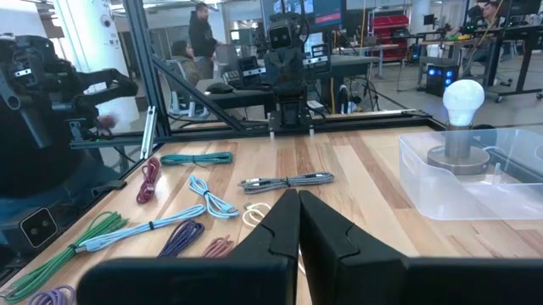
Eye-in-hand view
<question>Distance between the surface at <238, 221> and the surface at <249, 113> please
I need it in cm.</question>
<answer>My estimate is 68.2cm.</answer>
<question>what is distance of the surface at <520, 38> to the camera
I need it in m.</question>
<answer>The depth is 3.361m.</answer>
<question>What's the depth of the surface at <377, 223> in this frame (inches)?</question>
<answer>It's about 14.6in away.</answer>
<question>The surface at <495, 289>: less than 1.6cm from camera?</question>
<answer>no</answer>
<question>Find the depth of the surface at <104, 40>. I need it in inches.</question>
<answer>Its depth is about 130.5in.</answer>
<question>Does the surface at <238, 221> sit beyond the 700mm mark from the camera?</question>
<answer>no</answer>
